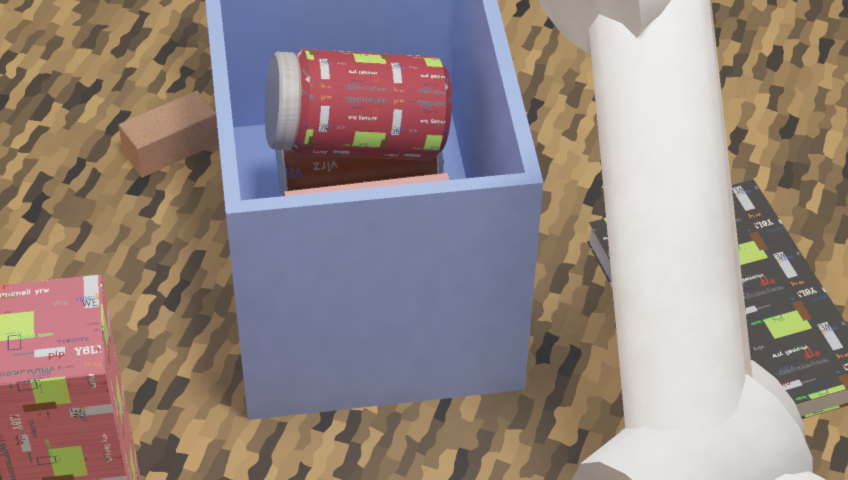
From where the picture was taken, the jar at column 358, row 104 is about 4.1 ft away.
The vector from pixel column 313, row 34 to the box at column 169, row 133 has a length of 0.5 ft.
The camera is separated from the box at column 169, row 133 by 4.6 ft.
